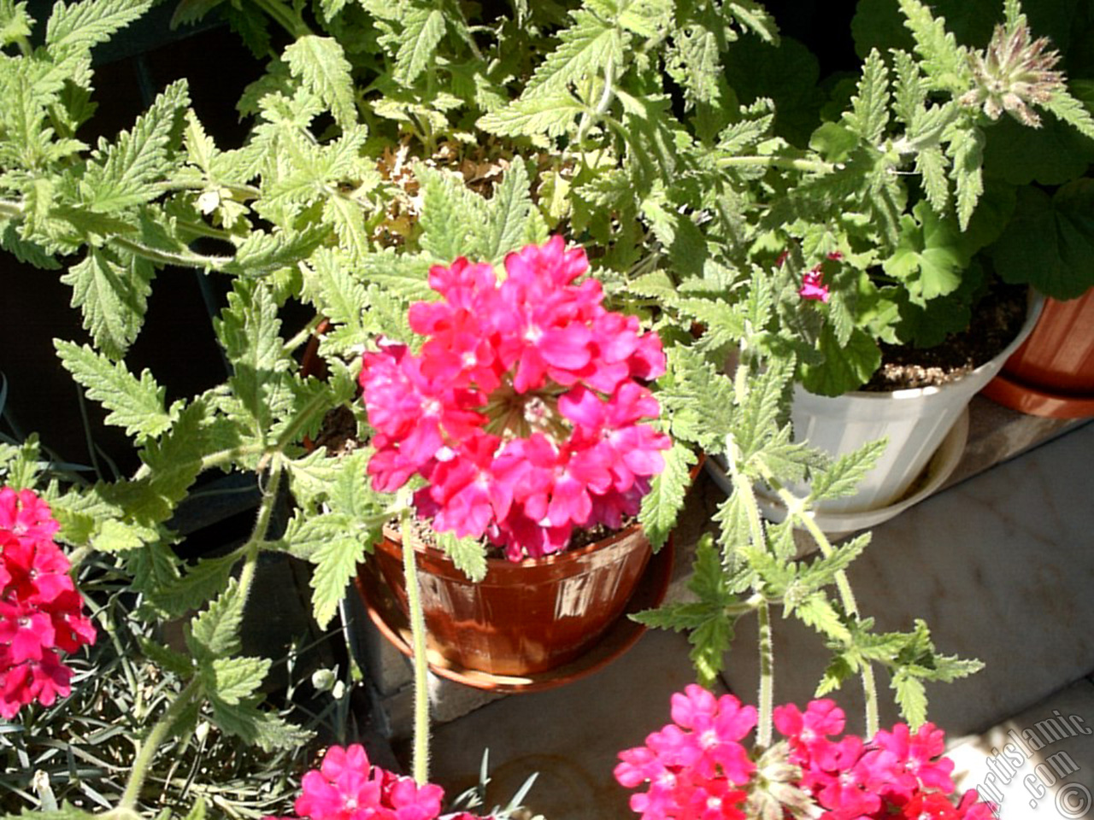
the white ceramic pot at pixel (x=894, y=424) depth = 74.8 cm
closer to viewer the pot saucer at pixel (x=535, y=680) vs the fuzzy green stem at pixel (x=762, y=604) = The fuzzy green stem
